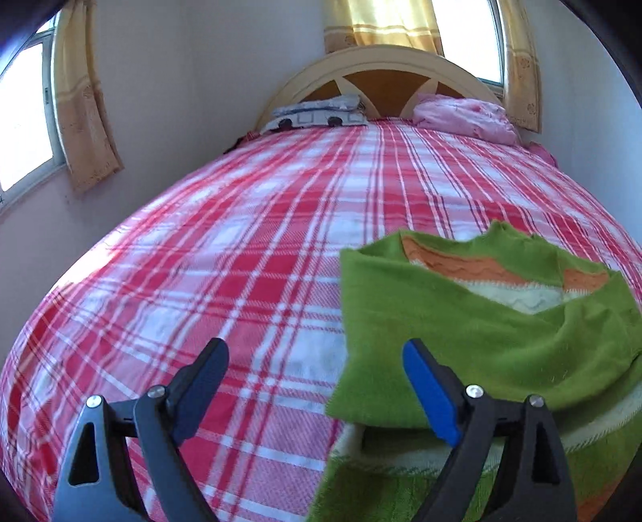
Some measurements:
| more remote of the small green sweater near (462, 333) and the surface at (500, 394) | the small green sweater near (462, 333) |
| the surface at (167, 167) or the surface at (453, 153) farther away | the surface at (167, 167) |
| depth at the surface at (170, 165) | 130.7 cm |
